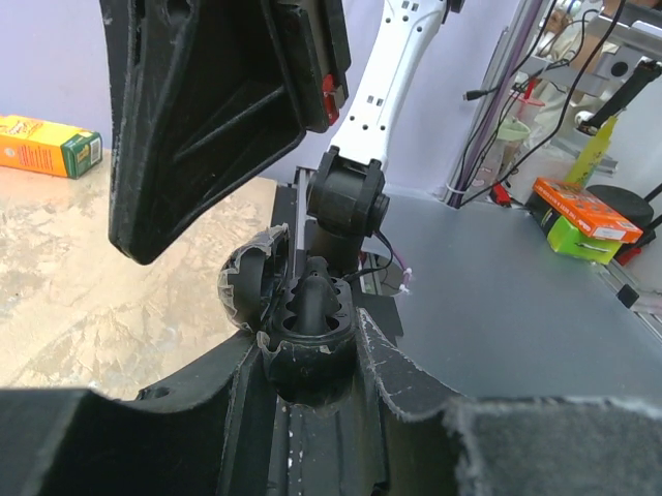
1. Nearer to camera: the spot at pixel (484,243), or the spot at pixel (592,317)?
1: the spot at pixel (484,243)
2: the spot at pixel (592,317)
2
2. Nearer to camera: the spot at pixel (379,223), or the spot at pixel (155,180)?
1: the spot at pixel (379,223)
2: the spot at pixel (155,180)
2
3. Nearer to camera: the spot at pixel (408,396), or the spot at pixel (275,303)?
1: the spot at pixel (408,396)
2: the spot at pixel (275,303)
1
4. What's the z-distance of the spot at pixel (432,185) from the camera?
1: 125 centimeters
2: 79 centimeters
2
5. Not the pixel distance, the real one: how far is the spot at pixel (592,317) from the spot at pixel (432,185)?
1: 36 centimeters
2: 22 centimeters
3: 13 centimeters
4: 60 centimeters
1
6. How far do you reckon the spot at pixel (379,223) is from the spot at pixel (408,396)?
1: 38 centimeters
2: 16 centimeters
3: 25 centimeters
1
